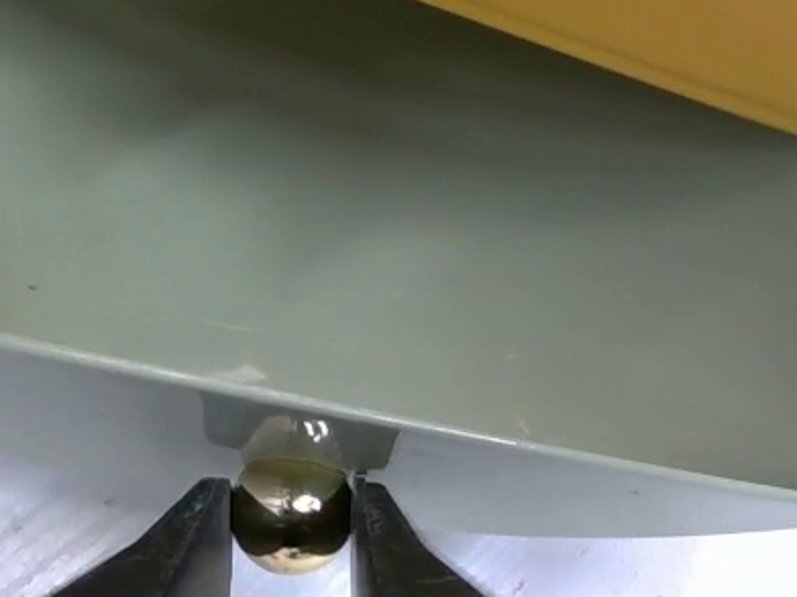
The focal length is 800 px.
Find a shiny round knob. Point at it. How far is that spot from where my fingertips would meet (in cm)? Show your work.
Where the fingertips would meet: at (292, 501), depth ≈ 14.9 cm
Shiny round knob: at (288, 504), depth ≈ 14.0 cm
Forward = object depth - fingertip depth = 14.0 - 14.9 = -0.9 cm
Right of the fingertips ≈ 0.0 cm
Down from the fingertips ≈ -0.1 cm
Total distance = √(forward² + right² + down²) = √((-0.9)² + 0.0² + (-0.1)²) = 0.9 cm
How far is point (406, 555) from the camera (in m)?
0.10
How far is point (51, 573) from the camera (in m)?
0.19
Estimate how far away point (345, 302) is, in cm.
20.5
